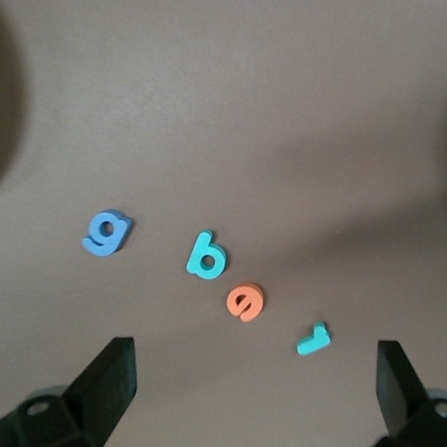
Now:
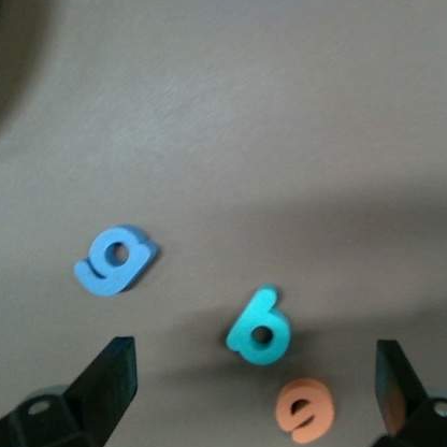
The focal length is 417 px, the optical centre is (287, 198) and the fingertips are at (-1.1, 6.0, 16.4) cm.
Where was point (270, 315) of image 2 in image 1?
[210, 247]
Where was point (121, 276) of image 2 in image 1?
[112, 242]
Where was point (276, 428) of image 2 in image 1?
[229, 315]
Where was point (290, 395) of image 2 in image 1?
[234, 293]
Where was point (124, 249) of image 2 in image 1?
[110, 225]
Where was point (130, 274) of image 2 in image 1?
[117, 240]
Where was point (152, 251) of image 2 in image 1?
[128, 223]
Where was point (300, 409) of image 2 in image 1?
[241, 301]
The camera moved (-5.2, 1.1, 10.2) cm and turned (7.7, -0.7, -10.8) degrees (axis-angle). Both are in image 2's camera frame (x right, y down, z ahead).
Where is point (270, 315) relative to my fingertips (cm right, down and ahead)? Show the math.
Same point in image 1: (210, 247)
Lens distortion: small
With the camera's turn undone = (210, 247) rotated by (-7.7, 0.7, 10.8) degrees = (200, 289)
Shift in x = 200 - 270 = -70 px
Pixels from centre = 200 - 287 = -87 px
Depth = (focal length · move right - pixels from centre · move ahead) / shift = (417 · (-5.2) - (-87) · 10.2) / (-70) = (-2168.4 - (-887.4)) / (-70) = -1281 / (-70) = 18.3 cm
Right of the camera = (x - centre x) · depth / focal length = (270 - 287) · 18.3 / 417 = -0.7 cm
Down from the camera = (y - centre y) · depth / focal length = (315 - 198) · 18.3 / 417 = 5.1 cm
From the fingertips = (right, down, depth) - fingertips = (-0.7, 5.1, 18.3) - (-1.1, 6.0, 16.4) = (0.4, -0.9, 1.9) cm
Would the fingertips close on that exact spot? no
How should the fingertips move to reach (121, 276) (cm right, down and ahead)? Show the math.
Same point in image 1: (112, 242)
Lens distortion: small
With the camera's turn undone = (112, 242) rotated by (-7.7, 0.7, 10.8) degrees = (104, 265)
Shift in x = 104 - 121 = -17 px
Pixels from centre = 104 - 287 = -183 px
Depth = (focal length · move right - pixels from centre · move ahead) / shift = (417 · (-5.2) - (-183) · 10.2) / (-17) = (-2168.4 - (-1866.6)) / (-17) = -301.8 / (-17) = 17.8 cm
Right of the camera = (x - centre x) · depth / focal length = (121 - 287) · 17.8 / 417 = -7.1 cm
Down from the camera = (y - centre y) · depth / focal length = (276 - 198) · 17.8 / 417 = 3.3 cm
From the fingertips = (right, down, depth) - fingertips = (-7.1, 3.3, 17.8) - (-1.1, 6.0, 16.4) = (-6.0, -2.7, 1.4) cm
Would the fingertips close on that exact spot? no
